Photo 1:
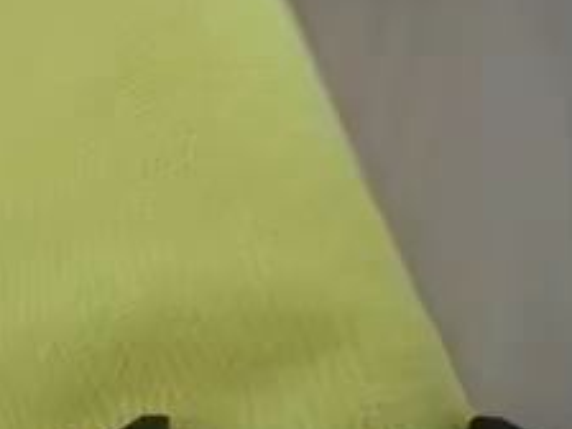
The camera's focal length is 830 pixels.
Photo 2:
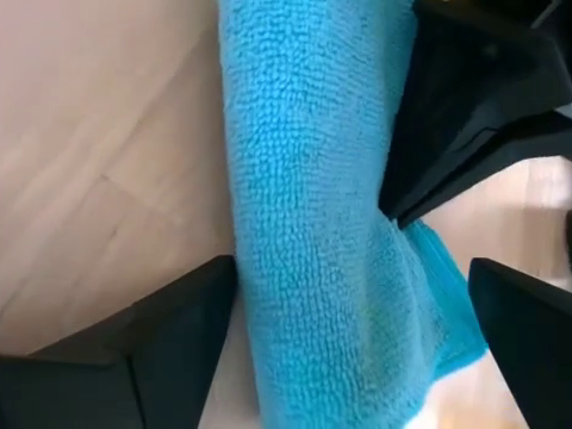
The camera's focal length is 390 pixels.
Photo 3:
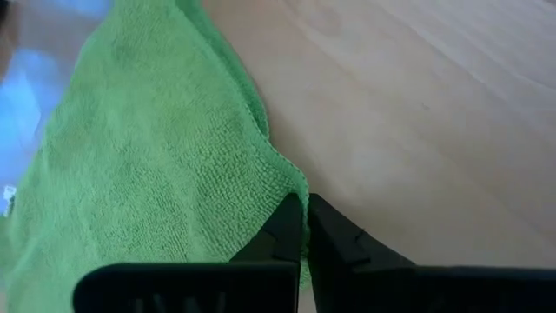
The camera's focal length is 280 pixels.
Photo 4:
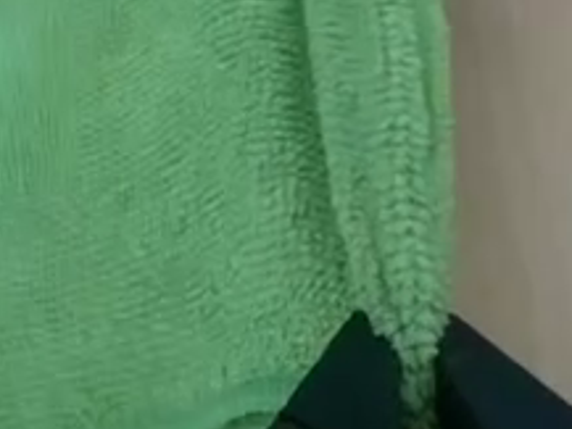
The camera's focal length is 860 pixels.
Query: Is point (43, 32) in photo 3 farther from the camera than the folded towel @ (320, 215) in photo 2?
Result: Yes
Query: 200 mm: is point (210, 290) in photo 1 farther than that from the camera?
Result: No
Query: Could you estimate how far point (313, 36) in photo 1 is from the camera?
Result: About 142 mm
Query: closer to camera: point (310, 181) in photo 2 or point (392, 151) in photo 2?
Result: Point (310, 181) in photo 2
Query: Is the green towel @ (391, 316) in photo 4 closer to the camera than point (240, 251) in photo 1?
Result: Yes
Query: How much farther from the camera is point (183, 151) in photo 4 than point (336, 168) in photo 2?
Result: 47 mm
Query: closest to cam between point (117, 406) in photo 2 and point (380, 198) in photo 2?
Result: Point (117, 406) in photo 2
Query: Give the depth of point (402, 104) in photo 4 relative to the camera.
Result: About 117 mm
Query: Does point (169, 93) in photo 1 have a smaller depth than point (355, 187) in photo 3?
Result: No
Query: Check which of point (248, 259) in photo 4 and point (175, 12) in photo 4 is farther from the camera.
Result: Point (175, 12) in photo 4
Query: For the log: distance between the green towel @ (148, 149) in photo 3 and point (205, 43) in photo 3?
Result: About 62 mm
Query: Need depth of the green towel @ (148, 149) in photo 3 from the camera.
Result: About 149 mm
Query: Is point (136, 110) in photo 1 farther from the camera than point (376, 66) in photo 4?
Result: Yes
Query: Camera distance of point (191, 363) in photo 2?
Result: About 87 mm
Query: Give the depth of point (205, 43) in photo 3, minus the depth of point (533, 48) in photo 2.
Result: 24 mm
